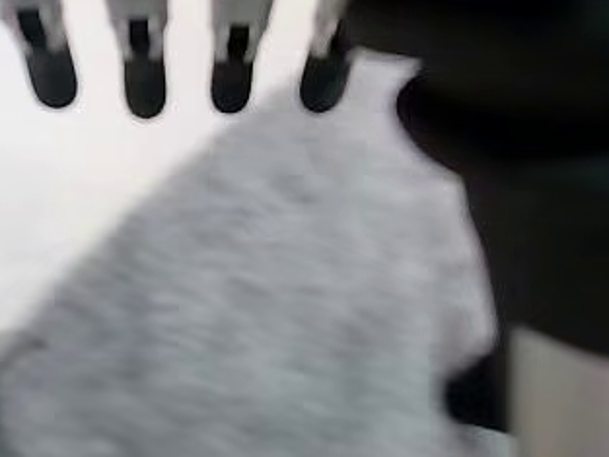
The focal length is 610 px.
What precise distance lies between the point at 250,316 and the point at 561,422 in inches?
21.87

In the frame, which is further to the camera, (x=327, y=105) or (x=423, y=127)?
(x=327, y=105)

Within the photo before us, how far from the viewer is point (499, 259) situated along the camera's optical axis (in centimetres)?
7.7

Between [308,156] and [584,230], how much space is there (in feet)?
2.24

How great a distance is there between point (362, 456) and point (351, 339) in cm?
12.2

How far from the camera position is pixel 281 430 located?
2.049 ft

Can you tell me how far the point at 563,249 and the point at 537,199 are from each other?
0.01 m

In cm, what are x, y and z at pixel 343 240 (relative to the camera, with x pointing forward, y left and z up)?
(73.4, -4.2, -1.5)

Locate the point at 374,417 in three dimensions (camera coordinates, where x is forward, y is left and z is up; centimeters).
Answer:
(67.1, -7.1, -20.3)

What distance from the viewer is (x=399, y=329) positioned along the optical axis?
28.39 inches

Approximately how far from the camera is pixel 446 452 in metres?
0.69

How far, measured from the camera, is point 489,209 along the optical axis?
0.07m

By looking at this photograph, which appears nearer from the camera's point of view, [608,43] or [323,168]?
[608,43]

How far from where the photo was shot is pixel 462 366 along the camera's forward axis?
73.1cm

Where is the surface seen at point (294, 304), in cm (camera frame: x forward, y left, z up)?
(68.2, 1.3, -8.5)

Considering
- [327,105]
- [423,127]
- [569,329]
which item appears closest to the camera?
[423,127]

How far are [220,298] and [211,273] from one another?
0.098 ft

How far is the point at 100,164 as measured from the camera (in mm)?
649

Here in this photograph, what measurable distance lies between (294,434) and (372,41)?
603 millimetres

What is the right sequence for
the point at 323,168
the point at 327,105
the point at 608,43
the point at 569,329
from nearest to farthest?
the point at 608,43 → the point at 569,329 → the point at 327,105 → the point at 323,168

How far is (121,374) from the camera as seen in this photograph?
0.58 m

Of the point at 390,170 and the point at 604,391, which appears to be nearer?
the point at 604,391

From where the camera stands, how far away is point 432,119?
0.236 feet
